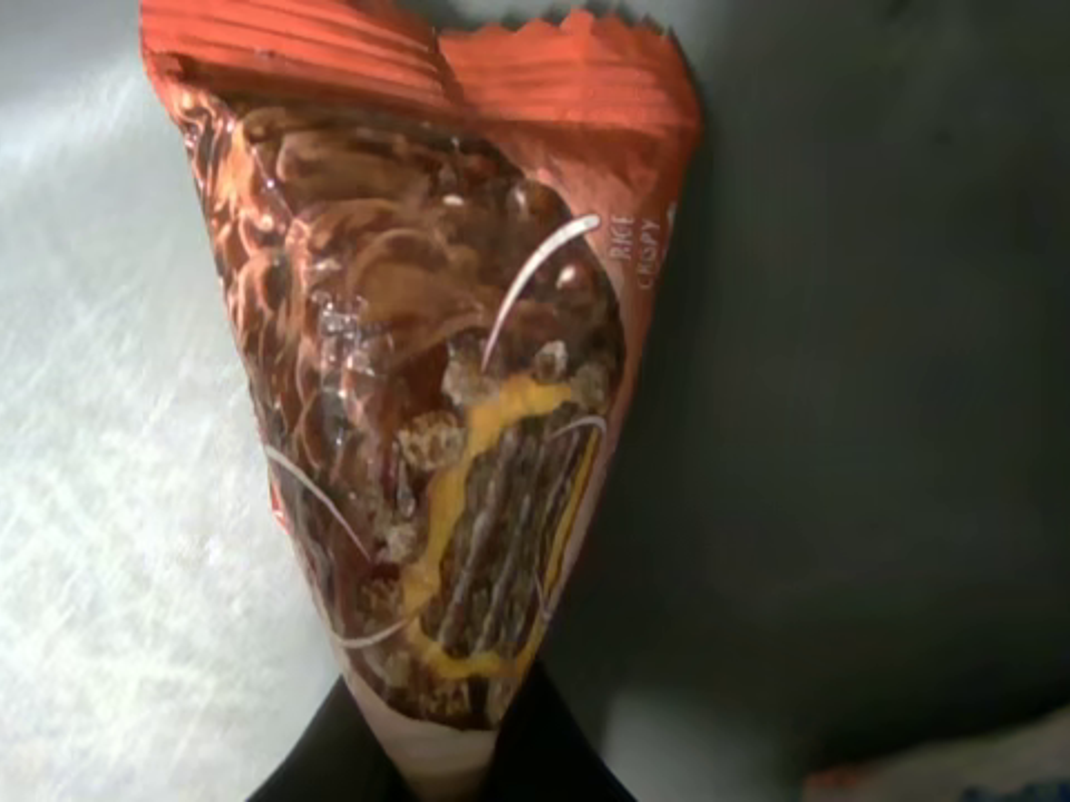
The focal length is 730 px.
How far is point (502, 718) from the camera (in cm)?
6.7
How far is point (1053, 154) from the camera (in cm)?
7.5
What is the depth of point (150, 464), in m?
0.089
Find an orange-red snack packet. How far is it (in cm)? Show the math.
Pixel: (440, 170)
Edge pixels: (257, 410), (652, 294)
Size in pixels = sqrt((652 - 257)^2 + (410 - 294)^2) = 412 px
Physical size ≈ 4.1 cm
Depth = focal length * physical size / size in pixels = 730 * 4.1 / 412 = 7.3 cm
